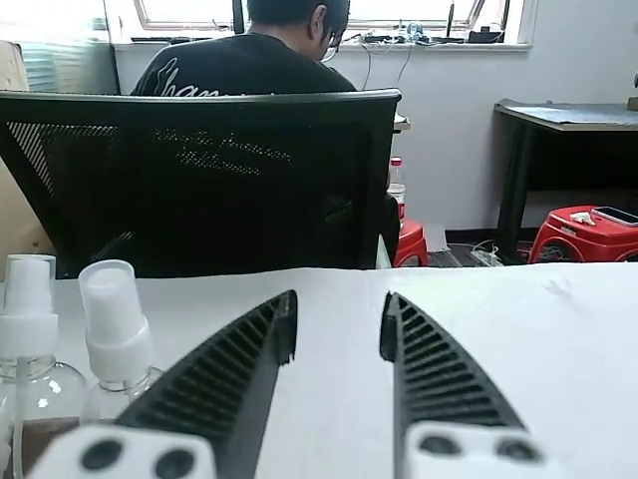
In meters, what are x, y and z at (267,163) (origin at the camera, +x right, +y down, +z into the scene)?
(-0.074, -0.094, 0.555)

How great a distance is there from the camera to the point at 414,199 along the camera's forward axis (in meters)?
2.19

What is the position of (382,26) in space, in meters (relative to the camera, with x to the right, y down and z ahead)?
(0.244, -0.953, 2.023)

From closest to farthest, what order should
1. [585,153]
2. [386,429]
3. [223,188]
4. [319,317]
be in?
1. [386,429]
2. [319,317]
3. [223,188]
4. [585,153]

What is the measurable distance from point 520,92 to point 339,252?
5.807ft

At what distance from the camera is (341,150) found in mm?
548

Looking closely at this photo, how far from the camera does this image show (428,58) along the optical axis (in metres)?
1.97

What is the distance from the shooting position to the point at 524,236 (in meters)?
2.10

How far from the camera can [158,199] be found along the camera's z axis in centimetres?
57.6

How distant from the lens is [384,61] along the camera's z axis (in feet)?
6.47

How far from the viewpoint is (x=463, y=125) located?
2069mm

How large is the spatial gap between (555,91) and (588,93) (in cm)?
16.1

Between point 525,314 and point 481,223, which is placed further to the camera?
point 481,223

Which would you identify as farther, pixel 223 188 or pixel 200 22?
pixel 200 22

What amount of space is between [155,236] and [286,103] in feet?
0.84

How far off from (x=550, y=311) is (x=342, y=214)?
0.29 meters

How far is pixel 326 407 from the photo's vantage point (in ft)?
1.02
